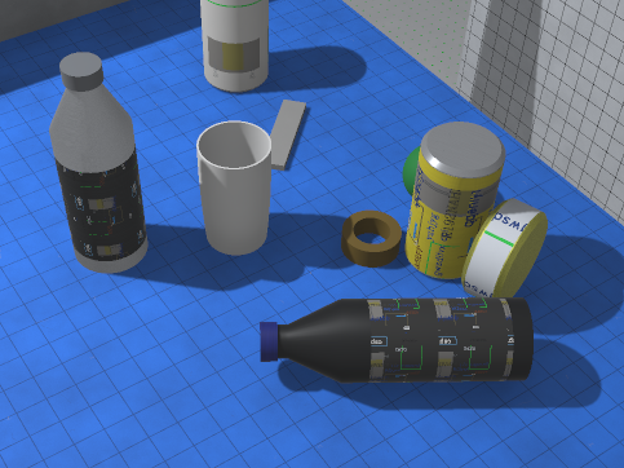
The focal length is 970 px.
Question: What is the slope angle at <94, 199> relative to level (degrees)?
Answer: 90

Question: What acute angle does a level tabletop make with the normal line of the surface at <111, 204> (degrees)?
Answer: 0

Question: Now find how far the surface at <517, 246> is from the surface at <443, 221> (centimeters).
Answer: 6.2

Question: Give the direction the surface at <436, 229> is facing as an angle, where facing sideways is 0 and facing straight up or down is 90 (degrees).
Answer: 0

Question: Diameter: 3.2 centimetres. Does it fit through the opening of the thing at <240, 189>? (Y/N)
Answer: Y

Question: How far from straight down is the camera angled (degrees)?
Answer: 45

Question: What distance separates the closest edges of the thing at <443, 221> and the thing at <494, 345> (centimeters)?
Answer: 5.5

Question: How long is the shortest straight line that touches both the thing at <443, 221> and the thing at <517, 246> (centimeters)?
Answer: 0.5

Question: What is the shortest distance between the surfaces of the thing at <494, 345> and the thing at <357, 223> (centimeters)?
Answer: 7.4

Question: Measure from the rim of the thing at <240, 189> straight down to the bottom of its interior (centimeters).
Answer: 9.3

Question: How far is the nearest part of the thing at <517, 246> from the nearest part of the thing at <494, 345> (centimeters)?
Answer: 0.8

